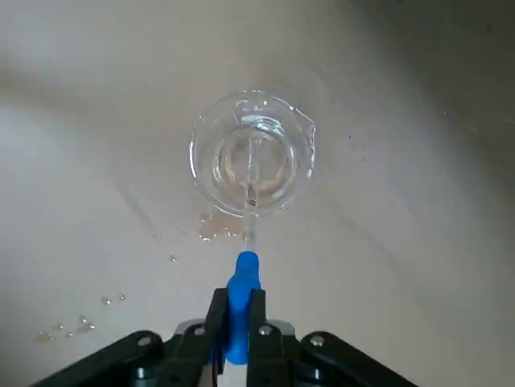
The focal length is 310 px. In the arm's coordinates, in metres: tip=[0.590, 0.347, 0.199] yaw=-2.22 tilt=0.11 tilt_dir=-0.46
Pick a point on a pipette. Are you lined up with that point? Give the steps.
Pipette: pixel (243, 279)
Where the gripper would land: (255, 242)
Offset right in the image ≈ 0.001 m
Offset up in the image ≈ 0.013 m (measured parallel to the ground, though from here the point appears below the landing spot)
Image right, in the arm's axes = (cos(yaw), sin(yaw)) = (cos(-2.22), sin(-2.22)) = (-0.605, -0.797)
Image up, in the arm's axes = (-sin(yaw), cos(yaw)) = (0.797, -0.605)
Move = offset right · image right + offset up · image up = 0.001 · (-0.605, -0.797) + 0.013 · (0.797, -0.605) = (0.010, -0.009) m
Goal = tip + move = (0.590, 0.347) + (0.010, -0.009) = (0.600, 0.338) m
Distance to move = √(0.010² + (-0.009)²) = 0.013 m
Lined up (within 0.02 m)? 0.013 < 0.02, so yes
